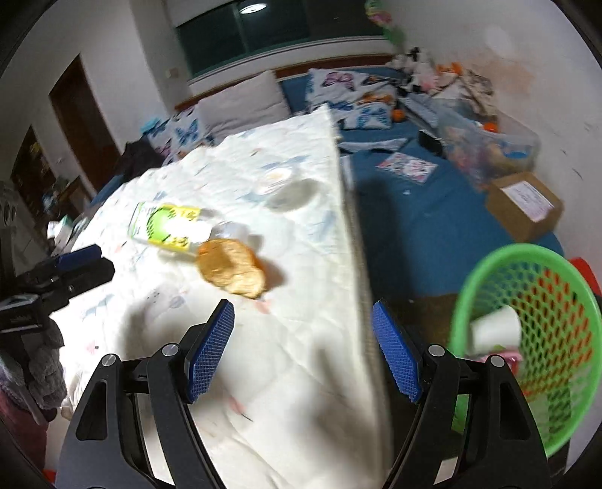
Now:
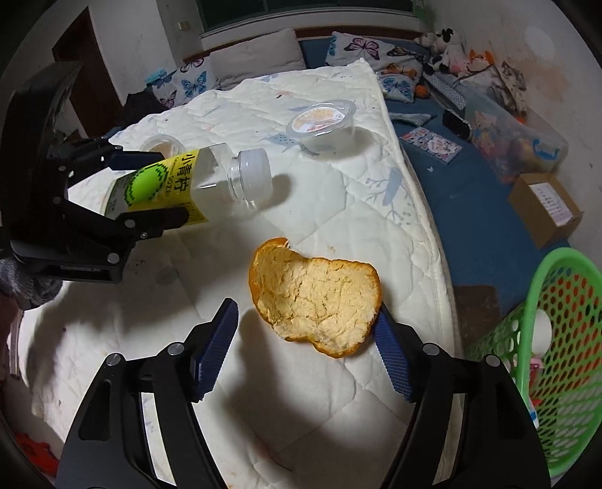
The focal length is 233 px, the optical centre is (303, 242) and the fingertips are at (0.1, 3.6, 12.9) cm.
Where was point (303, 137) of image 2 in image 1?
[263, 198]
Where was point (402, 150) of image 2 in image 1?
[345, 191]
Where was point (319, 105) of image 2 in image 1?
[276, 167]
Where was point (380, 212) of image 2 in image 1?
[314, 247]
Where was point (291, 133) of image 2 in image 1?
[255, 195]
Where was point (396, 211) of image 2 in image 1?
[325, 245]
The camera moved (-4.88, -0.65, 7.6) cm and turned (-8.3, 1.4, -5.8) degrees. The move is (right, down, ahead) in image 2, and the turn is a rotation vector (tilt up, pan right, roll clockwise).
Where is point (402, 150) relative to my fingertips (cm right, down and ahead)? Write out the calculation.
In image 1: (345, 191)
Lens distortion: too large to triangulate
Depth by eye ≈ 21.6 cm
Right of the camera ≈ 10.4 cm
Down from the camera ≈ -9.8 cm
From the fingertips = (right, down, depth) - fingertips = (10.4, -9.8, 21.6) - (0.1, 3.6, 12.9) = (10.3, -13.4, 8.7) cm
Between the fingers? no
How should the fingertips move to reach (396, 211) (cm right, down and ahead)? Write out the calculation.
In image 1: (325, 245)
Lens distortion: too large to triangulate
Depth by eye ≈ 15.6 cm
Right of the camera ≈ 6.6 cm
Down from the camera ≈ -2.2 cm
From the fingertips = (right, down, depth) - fingertips = (6.6, -2.2, 15.6) - (0.1, 3.6, 12.9) = (6.5, -5.8, 2.7) cm
Between the fingers? no
